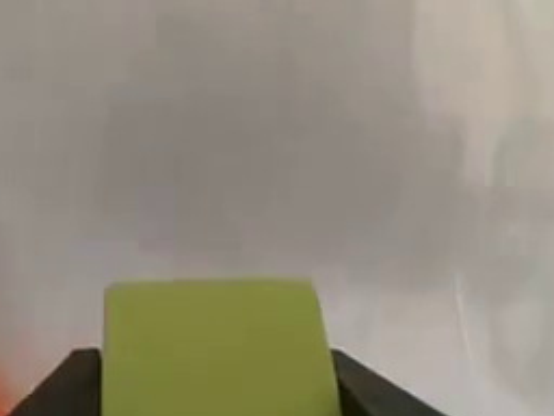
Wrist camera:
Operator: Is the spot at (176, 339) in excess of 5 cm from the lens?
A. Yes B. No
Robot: A
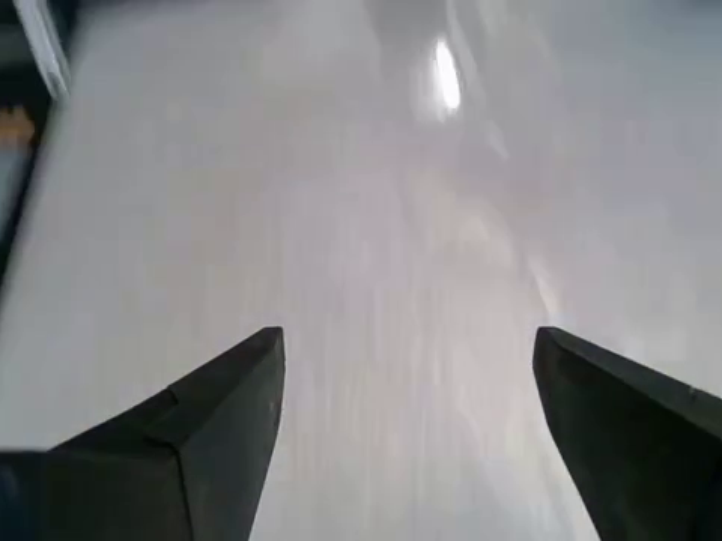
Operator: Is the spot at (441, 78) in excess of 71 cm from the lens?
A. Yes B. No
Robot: B
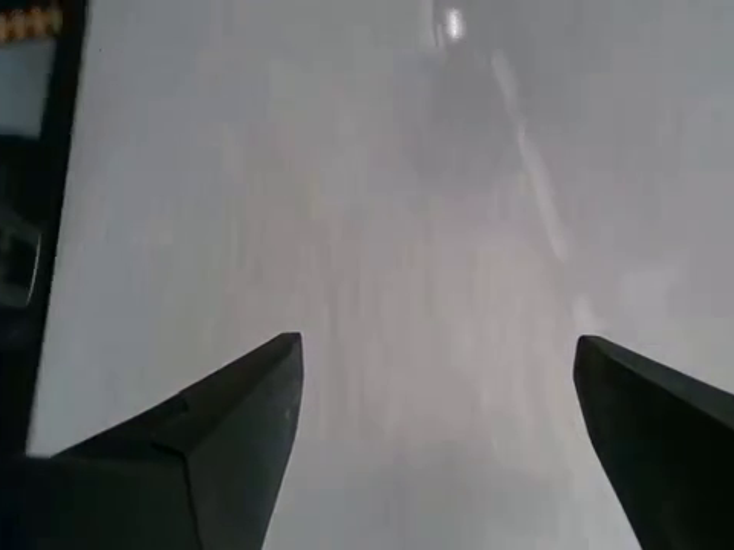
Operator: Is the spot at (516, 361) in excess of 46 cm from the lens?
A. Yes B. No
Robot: B
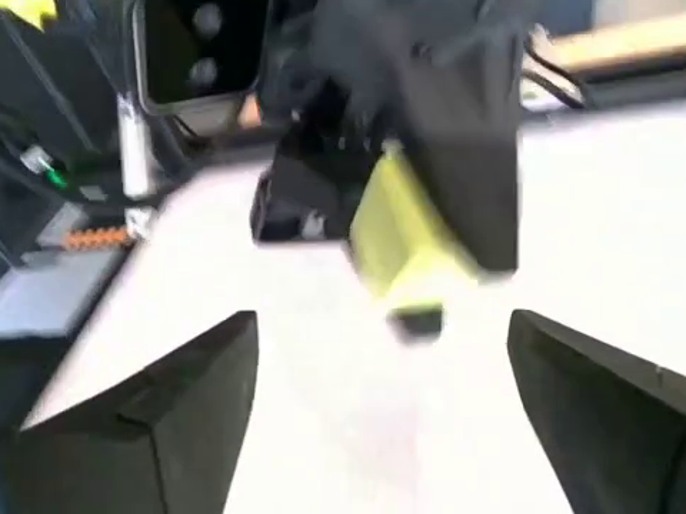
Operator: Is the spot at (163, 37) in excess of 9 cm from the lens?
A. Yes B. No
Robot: A
